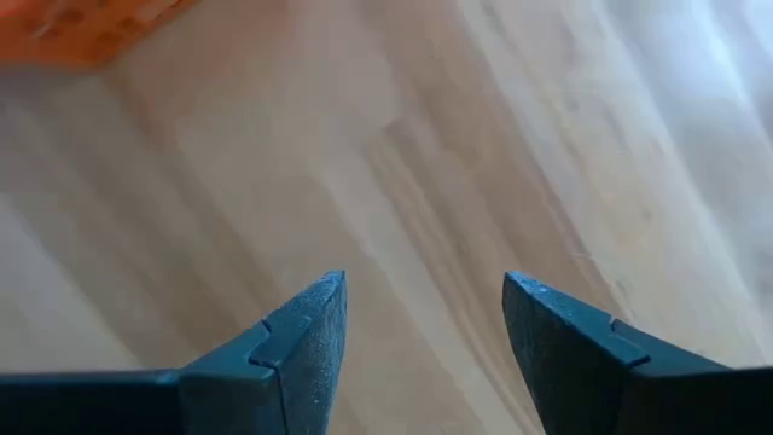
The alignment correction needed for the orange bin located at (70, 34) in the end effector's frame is 93 millimeters to the left and 65 millimeters up.
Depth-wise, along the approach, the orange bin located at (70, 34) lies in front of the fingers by 13 millimeters.
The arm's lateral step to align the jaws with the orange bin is 93 millimeters to the left.
